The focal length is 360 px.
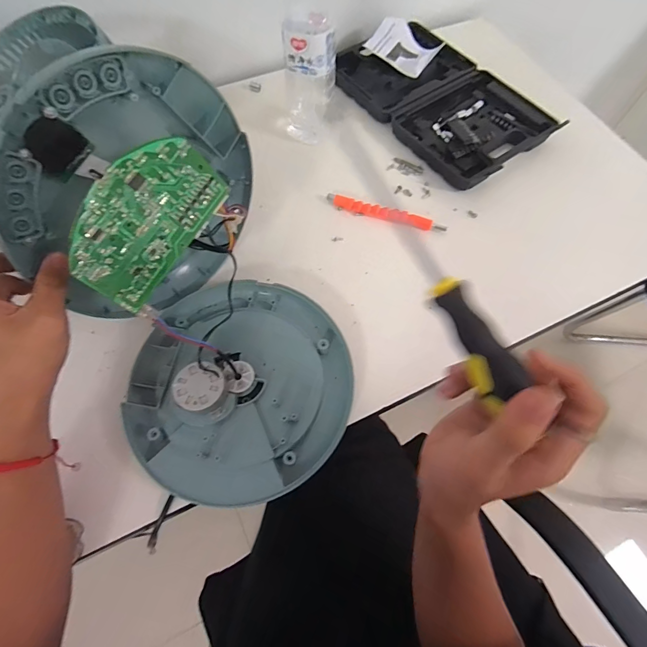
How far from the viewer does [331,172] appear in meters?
0.537

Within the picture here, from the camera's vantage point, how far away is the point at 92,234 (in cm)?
27.0

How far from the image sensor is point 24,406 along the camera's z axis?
11.10 inches

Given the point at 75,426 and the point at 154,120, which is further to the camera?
the point at 75,426

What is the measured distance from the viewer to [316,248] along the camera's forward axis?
1.587 feet

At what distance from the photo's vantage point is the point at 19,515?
30.0 cm

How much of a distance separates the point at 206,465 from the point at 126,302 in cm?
17.2

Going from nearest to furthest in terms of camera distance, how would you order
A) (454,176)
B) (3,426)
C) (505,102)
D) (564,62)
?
(3,426), (454,176), (505,102), (564,62)

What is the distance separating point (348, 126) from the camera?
0.565 metres

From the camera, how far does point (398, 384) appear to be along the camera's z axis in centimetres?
40.7

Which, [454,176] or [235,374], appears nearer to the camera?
[235,374]

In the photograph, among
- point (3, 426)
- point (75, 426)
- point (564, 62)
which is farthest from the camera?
point (564, 62)

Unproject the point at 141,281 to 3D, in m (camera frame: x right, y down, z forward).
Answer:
(-0.154, -0.035, 0.301)

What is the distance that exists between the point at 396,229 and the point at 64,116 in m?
0.368

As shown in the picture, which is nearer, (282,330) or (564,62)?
(282,330)

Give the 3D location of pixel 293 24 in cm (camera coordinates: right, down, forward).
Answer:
(-3.8, -38.3, 45.7)

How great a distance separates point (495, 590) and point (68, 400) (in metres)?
0.463

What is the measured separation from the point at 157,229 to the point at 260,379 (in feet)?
0.579

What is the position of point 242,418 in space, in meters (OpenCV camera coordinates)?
(-0.083, 0.097, 0.367)

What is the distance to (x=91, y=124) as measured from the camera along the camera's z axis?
0.284 m

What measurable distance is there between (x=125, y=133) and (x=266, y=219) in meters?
0.208

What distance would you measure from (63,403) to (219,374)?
0.613 ft

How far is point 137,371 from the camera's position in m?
0.391
